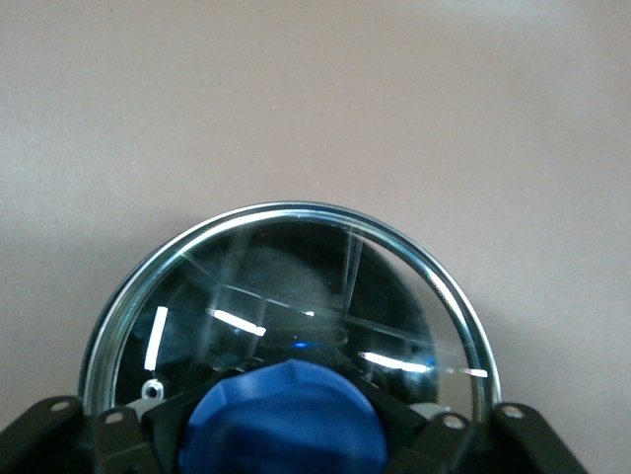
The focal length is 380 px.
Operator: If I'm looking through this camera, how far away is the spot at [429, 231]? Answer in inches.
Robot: Roughly 11.3 inches.
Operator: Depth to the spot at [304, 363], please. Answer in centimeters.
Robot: Roughly 12.1 centimeters.
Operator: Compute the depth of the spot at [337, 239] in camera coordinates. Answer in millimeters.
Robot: Roughly 202 millimeters.
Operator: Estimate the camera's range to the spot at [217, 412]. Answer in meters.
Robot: Roughly 0.116 meters.
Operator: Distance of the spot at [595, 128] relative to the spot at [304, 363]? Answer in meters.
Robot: Roughly 0.332 meters.
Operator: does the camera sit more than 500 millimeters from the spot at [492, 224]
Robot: No.
